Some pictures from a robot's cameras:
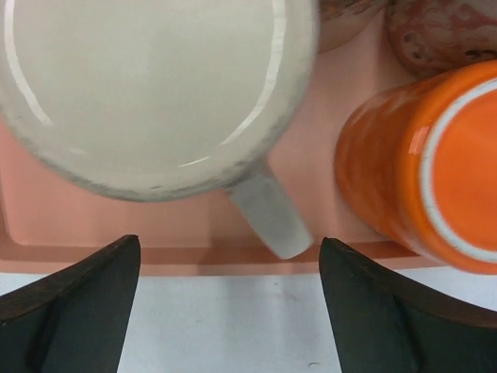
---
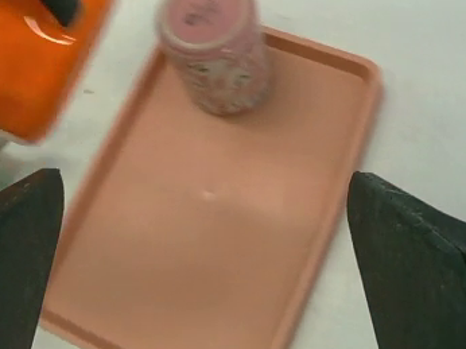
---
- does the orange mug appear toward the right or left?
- Left.
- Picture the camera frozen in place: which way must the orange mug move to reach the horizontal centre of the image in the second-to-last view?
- Left.
